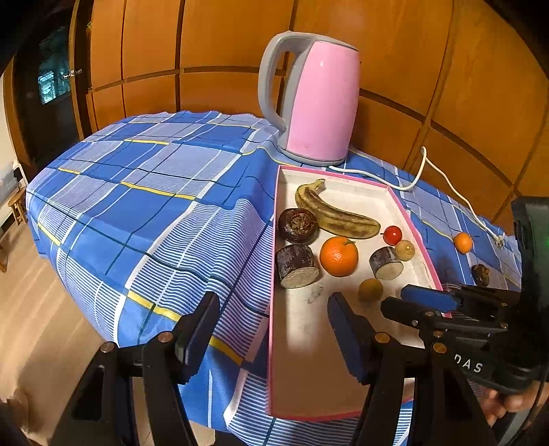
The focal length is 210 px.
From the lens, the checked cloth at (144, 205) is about 25.1 cm away.
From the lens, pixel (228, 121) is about 50.1 cm away.
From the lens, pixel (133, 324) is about 14.8 cm away.
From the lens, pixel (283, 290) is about 18.9 cm away.
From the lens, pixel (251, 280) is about 19.0 cm away.
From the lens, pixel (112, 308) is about 15.4 cm away.
